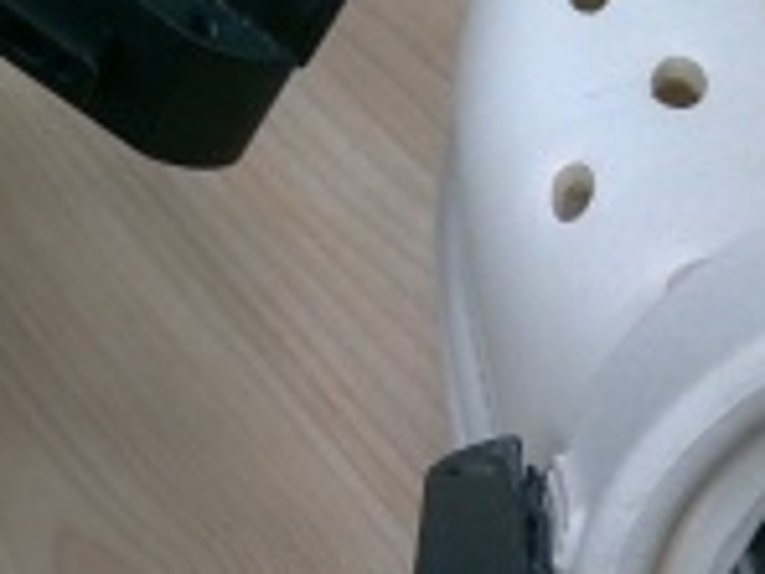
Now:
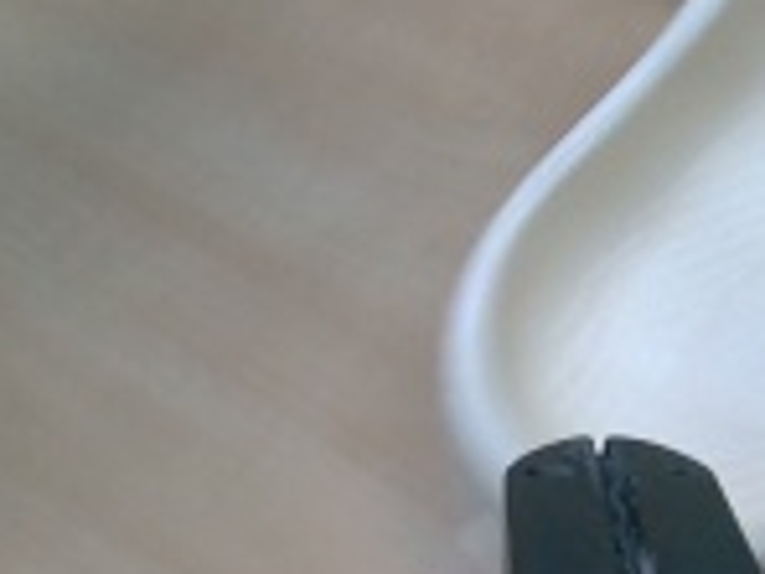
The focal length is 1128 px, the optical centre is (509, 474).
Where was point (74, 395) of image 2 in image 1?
[106, 307]
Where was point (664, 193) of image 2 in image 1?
hidden
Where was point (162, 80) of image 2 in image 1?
hidden
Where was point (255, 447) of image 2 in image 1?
[246, 392]
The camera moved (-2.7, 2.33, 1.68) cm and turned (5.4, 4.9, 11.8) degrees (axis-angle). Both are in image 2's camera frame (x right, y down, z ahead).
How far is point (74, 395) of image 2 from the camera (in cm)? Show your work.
Same point in image 1: (106, 307)
Lens distortion: small
With the camera's turn undone = (106, 307) rotated by (-5.4, -4.9, -11.8) degrees = (-19, 508)
Disparity in y = 508 - 395 = 113 px
Pixels from centre = 508 - 474 = 34 px
Depth = (focal length · move down - pixels from centre · move ahead) / disparity = (1128 · 2.33 - 34 · 1.68) / 113 = (2628.24 - 57.12) / 113 = 2571.12 / 113 = 22.8 cm
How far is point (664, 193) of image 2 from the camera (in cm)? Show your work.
Same point in image 1: hidden, so can't triangulate
Estimated depth ≈ 20.8 cm
